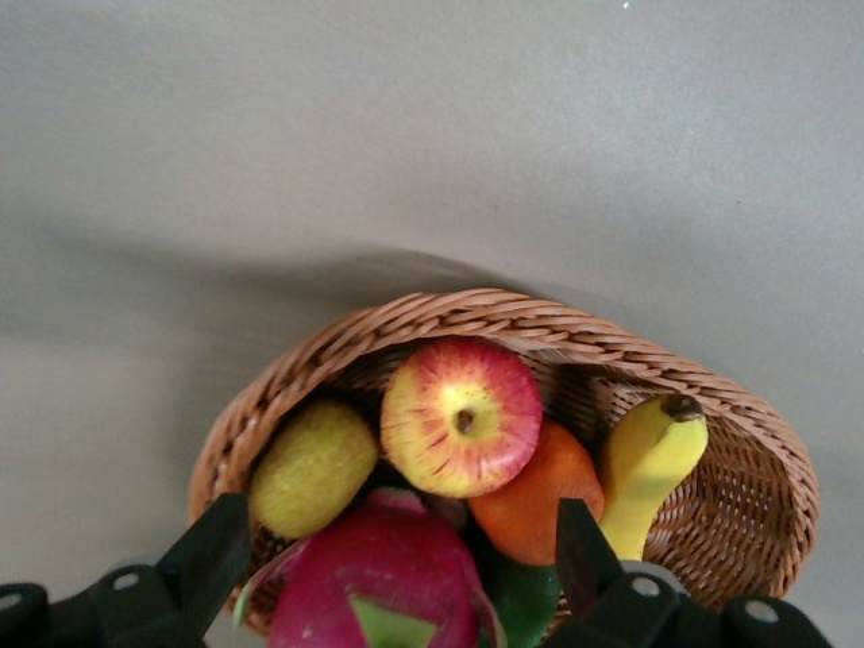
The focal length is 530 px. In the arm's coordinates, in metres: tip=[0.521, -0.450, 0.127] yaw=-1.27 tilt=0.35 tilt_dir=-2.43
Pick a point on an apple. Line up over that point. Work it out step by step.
Apple: pixel (462, 417)
Going straight down, the gripper lands at: (391, 430)
Error right in the picture ≈ 0.028 m
Error up in the picture ≈ 0.004 m
Picture right, in the arm's axes = (cos(yaw), sin(yaw)) = (cos(-1.27), sin(-1.27)) = (0.296, -0.955)
Picture up, in the arm's axes = (-sin(yaw), cos(yaw)) = (0.955, 0.296)
Move = error right · picture right + error up · picture up = 0.028 · (0.296, -0.955) + 0.004 · (0.955, 0.296) = (0.012, -0.026) m
Target = tip + move = (0.521, -0.450) + (0.012, -0.026) = (0.533, -0.476) m
Distance to move = √(0.012² + (-0.026)²) = 0.029 m
Already lined up (within 0.02 m)? 0.029 ≥ 0.02, so no
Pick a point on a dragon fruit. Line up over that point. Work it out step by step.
Dragon fruit: pixel (386, 574)
Going straight down, the gripper lands at: (391, 430)
Error right in the picture ≈ -0.007 m
Error up in the picture ≈ -0.061 m
Picture right, in the arm's axes = (cos(yaw), sin(yaw)) = (cos(-1.27), sin(-1.27)) = (0.296, -0.955)
Picture up, in the arm's axes = (-sin(yaw), cos(yaw)) = (0.955, 0.296)
Move = error right · picture right + error up · picture up = -0.007 · (0.296, -0.955) + (-0.061) · (0.955, 0.296) = (-0.060, -0.011) m
Target = tip + move = (0.521, -0.450) + (-0.060, -0.011) = (0.461, -0.461) m
Distance to move = √((-0.060)² + (-0.011)²) = 0.061 m
Already lined up (within 0.02 m)? 0.061 ≥ 0.02, so no
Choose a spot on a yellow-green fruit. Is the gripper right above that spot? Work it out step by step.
Yellow-green fruit: pixel (311, 467)
Going straight down, the gripper lands at: (391, 430)
Error right in the picture ≈ -0.035 m
Error up in the picture ≈ -0.019 m
Picture right, in the arm's axes = (cos(yaw), sin(yaw)) = (cos(-1.27), sin(-1.27)) = (0.296, -0.955)
Picture up, in the arm's axes = (-sin(yaw), cos(yaw)) = (0.955, 0.296)
Move = error right · picture right + error up · picture up = -0.035 · (0.296, -0.955) + (-0.019) · (0.955, 0.296) = (-0.029, 0.028) m
Target = tip + move = (0.521, -0.450) + (-0.029, 0.028) = (0.492, -0.422) m
Distance to move = √((-0.029)² + 0.028²) = 0.040 m
Lined up (within 0.02 m)? 0.040 ≥ 0.02, so no
